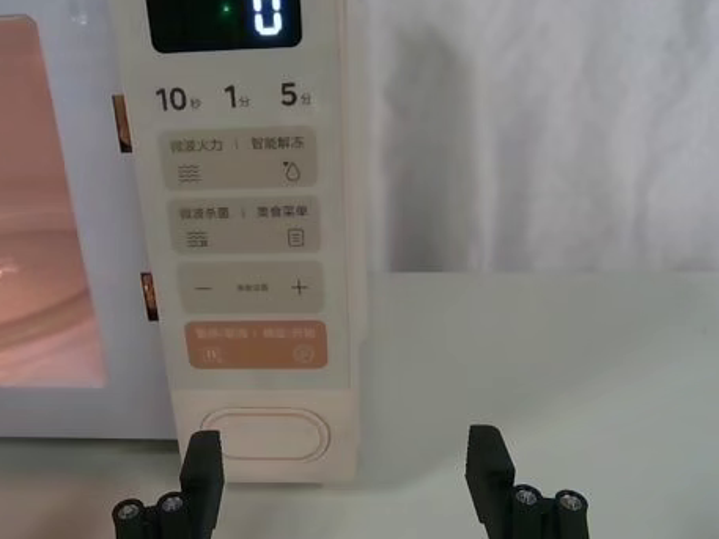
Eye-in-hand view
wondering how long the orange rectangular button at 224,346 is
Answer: That's around 5.8 cm.
